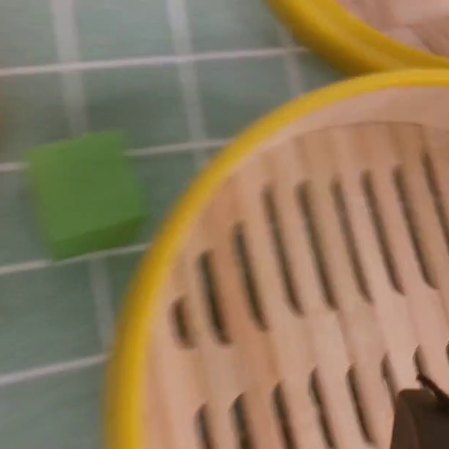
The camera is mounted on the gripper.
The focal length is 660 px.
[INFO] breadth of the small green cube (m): 0.037
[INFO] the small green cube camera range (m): 0.234
